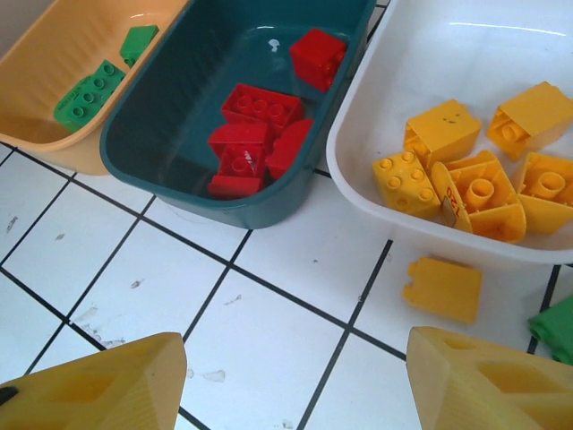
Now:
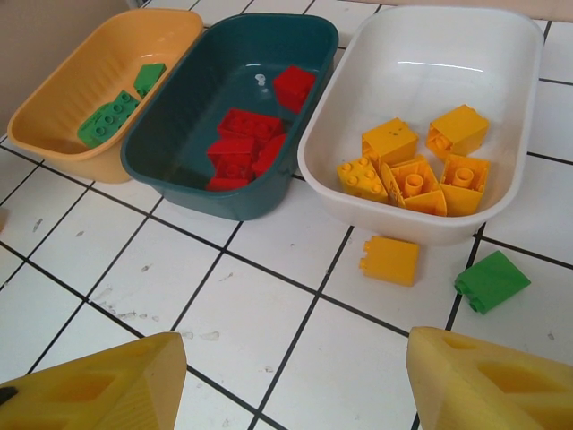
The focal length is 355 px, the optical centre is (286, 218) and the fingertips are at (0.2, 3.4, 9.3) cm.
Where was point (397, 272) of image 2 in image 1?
[454, 306]
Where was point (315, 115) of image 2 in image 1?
[349, 96]
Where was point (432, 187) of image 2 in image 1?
[507, 199]
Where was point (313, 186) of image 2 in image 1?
[345, 193]
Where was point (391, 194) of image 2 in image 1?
[446, 203]
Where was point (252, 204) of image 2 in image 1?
[265, 211]
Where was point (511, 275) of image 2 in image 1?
out of view
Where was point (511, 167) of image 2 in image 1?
out of view
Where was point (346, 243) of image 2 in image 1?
[384, 261]
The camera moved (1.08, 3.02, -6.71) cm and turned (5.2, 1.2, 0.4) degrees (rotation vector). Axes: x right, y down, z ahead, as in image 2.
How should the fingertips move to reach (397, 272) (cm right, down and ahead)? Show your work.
In image 1: (454, 306)
Lens distortion: small
With the camera's turn undone = (454, 306) rotated by (-5.2, -1.2, -0.4) degrees = (450, 339)
Disparity in y = 339 − 272 = 67 px
Pixels from centre = 339 − 218 = 121 px
Depth = (focal length × move down − pixels from centre × move ahead) / disparity = (355 × 3.02 − 121 × (-6.71)) / 67 = (1072.1 − (-811.91)) / 67 = 1884.01 / 67 = 28.1 cm
Right of the camera = (x − centre x) × depth / focal length = (397 − 286) × 28.1 / 355 = 8.8 cm
Down from the camera = (y − centre y) × depth / focal length = (272 − 218) × 28.1 / 355 = 4.3 cm
From the fingertips = (right, down, depth) − fingertips = (8.8, 4.3, 28.1) − (0.2, 3.4, 9.3) = (8.6, 0.9, 18.8) cm
Between the fingers? no
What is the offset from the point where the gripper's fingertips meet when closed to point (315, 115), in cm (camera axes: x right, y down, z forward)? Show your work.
In image 1: (349, 96)
Lens distortion: small
With the camera's turn undone = (349, 96) rotated by (-5.2, -1.2, -0.4) degrees = (339, 131)
Disparity in x = 339 − 315 = 24 px
Pixels from centre = 339 − 286 = 53 px
Depth = (focal length × move right − pixels from centre × move ahead) / disparity = (355 × 1.08 − 53 × (-6.71)) / 24 = (383.4 − (-355.63)) / 24 = 739.03 / 24 = 30.8 cm
Right of the camera = (x − centre x) × depth / focal length = (315 − 286) × 30.8 / 355 = 2.5 cm
Down from the camera = (y − centre y) × depth / focal length = (115 − 218) × 30.8 / 355 = -8.9 cm
From the fingertips = (right, down, depth) − fingertips = (2.5, -8.9, 30.8) − (0.2, 3.4, 9.3) = (2.3, -12.3, 21.5) cm
Between the fingers? no
